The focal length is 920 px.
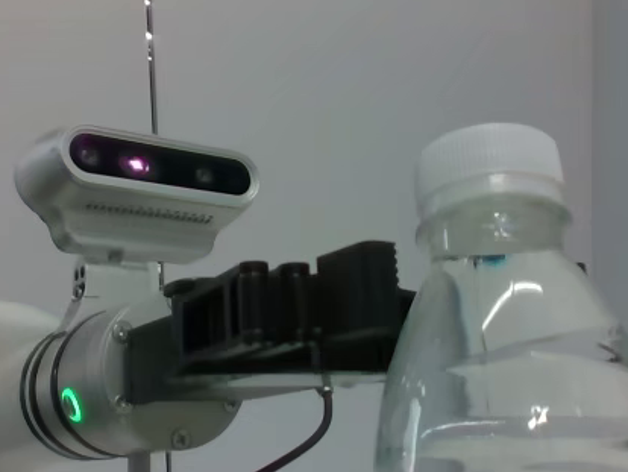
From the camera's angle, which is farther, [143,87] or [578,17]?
[578,17]

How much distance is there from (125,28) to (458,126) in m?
0.29

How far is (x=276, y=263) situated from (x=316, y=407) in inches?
5.13

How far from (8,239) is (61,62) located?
143mm

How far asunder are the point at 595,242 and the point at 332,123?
268 mm

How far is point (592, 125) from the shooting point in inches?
33.28

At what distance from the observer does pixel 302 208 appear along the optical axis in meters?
0.78

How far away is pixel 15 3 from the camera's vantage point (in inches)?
28.08

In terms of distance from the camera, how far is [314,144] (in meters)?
0.78

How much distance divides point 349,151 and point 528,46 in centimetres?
19.2

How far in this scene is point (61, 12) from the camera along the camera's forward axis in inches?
28.41

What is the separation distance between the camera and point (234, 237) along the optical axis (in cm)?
76.0

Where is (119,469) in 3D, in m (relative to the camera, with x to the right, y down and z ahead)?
(-0.159, 0.191, 0.743)

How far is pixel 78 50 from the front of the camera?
72.5cm

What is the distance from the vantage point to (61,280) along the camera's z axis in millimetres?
725

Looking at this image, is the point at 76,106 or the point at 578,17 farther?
the point at 578,17

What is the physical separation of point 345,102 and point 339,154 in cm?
4.4

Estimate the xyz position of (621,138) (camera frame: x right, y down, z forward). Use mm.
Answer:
(264, -83, 802)

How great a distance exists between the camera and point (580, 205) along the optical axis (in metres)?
0.84

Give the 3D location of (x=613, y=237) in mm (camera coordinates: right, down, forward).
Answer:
(264, 2, 814)
